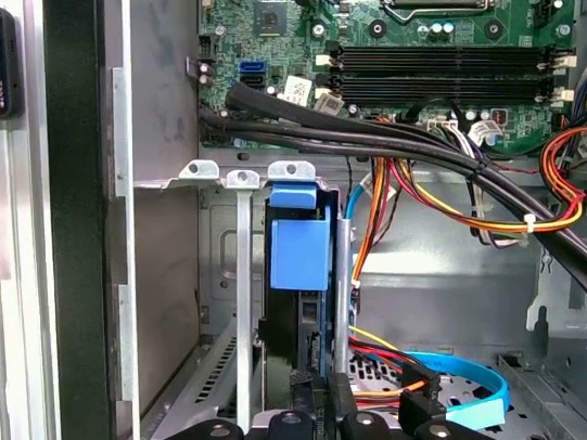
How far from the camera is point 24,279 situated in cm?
33.9

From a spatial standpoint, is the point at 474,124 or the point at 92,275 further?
the point at 474,124

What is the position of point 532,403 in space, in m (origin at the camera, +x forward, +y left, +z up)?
(0.248, -0.140, -0.108)

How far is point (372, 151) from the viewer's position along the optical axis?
223 millimetres

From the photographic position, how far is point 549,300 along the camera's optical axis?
24.9 centimetres

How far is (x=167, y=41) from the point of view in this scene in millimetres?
243

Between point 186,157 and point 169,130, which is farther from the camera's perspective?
point 186,157

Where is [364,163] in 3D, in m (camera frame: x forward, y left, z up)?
(0.301, -0.050, 0.040)

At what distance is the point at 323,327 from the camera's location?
0.550ft

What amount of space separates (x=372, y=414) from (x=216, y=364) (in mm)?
161

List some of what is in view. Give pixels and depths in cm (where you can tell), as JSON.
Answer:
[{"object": "light-blue flat cable", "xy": [476, 415]}, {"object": "silver drive cage", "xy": [200, 169], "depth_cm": 15.6}, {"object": "disk", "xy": [300, 275], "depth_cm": 15.9}, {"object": "green motherboard", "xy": [384, 16], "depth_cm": 27.8}]

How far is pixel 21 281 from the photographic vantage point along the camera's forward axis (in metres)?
0.339

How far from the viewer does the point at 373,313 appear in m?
0.317

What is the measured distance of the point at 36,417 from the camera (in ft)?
1.149

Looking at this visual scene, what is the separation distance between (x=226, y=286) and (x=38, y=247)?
0.501ft

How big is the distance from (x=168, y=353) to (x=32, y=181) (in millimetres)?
188

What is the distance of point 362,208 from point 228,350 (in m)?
0.133

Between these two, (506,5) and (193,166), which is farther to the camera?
(506,5)
